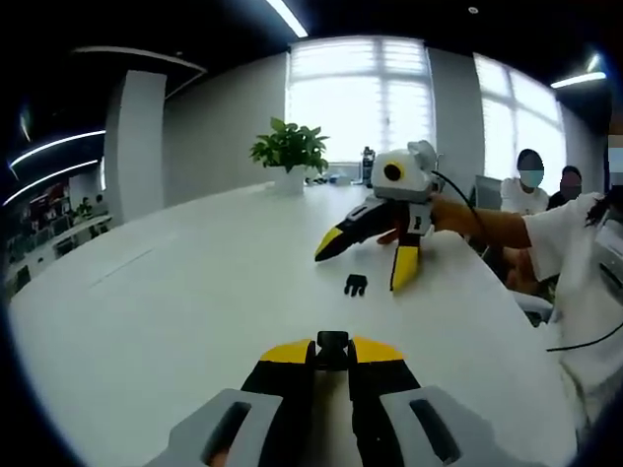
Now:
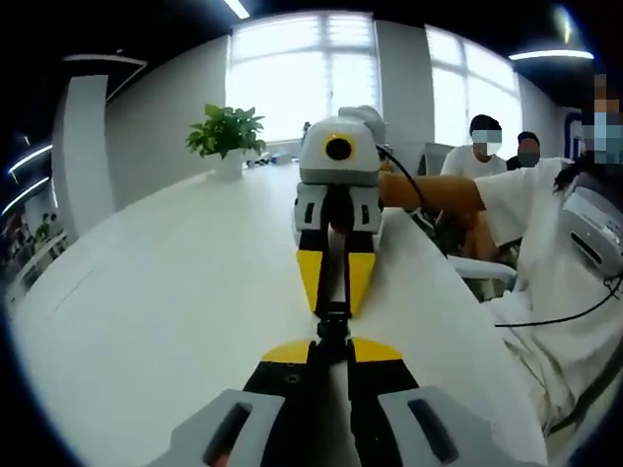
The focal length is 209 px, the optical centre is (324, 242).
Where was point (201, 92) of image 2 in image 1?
[261, 104]
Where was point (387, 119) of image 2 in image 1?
[441, 150]
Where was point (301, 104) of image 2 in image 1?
[357, 127]
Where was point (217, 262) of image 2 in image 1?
[300, 261]
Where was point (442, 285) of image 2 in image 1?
[493, 297]
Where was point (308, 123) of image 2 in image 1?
[367, 148]
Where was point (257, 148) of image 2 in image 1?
[320, 166]
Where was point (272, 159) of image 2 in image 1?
[331, 179]
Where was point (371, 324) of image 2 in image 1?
[441, 320]
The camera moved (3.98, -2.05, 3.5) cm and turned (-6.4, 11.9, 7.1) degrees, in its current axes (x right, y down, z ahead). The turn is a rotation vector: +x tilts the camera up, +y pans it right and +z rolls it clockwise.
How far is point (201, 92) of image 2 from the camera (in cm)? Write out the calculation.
Same point in image 1: (261, 104)
Lens distortion: too large to triangulate
Depth: about 159.5 cm
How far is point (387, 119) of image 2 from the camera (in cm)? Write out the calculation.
Same point in image 1: (441, 150)
Lens distortion: too large to triangulate
Depth: about 190.4 cm
